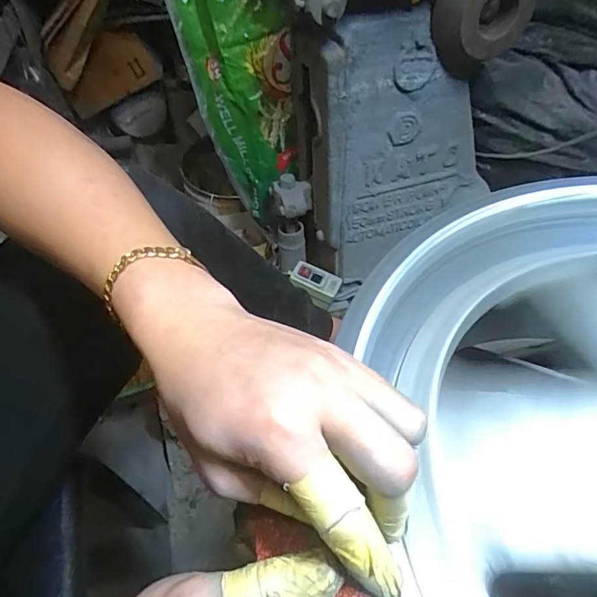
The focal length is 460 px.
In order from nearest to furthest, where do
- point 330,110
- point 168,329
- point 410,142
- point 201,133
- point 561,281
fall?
1. point 168,329
2. point 561,281
3. point 330,110
4. point 410,142
5. point 201,133

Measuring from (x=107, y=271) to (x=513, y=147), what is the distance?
0.724 meters

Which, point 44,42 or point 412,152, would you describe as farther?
point 44,42

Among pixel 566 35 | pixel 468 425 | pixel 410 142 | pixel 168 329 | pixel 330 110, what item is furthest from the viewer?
pixel 566 35

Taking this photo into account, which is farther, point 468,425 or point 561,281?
point 561,281

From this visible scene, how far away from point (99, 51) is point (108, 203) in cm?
93.3

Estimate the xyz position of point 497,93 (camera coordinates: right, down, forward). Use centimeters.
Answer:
(30.2, -31.1, 71.2)

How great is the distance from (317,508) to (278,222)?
2.156 ft

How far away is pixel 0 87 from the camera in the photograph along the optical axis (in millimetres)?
289

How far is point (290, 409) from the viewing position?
169 mm

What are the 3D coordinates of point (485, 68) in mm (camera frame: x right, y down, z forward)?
(277, -342, 698)

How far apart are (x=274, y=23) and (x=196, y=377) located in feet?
2.009

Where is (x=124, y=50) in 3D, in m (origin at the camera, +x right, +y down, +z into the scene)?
(-0.374, -0.533, 0.983)

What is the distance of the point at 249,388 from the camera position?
175mm

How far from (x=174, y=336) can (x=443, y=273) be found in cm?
23.1

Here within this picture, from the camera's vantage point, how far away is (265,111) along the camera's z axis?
2.348 ft

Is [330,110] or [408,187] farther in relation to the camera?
[408,187]

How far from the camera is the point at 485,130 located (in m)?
0.753

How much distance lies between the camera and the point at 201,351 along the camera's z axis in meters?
0.197

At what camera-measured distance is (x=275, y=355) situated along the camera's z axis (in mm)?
187

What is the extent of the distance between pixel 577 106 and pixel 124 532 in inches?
41.66

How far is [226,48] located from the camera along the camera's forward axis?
2.207 ft

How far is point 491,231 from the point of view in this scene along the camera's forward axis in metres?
0.370
